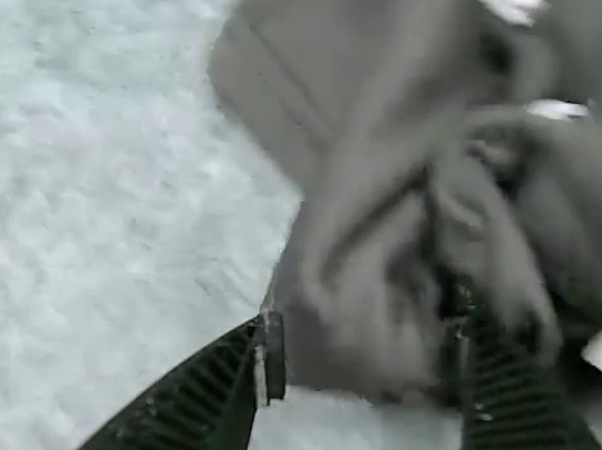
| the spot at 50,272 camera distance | 158 mm |
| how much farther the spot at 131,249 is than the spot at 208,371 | 52 mm |
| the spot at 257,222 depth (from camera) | 154 mm |
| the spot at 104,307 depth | 157 mm |
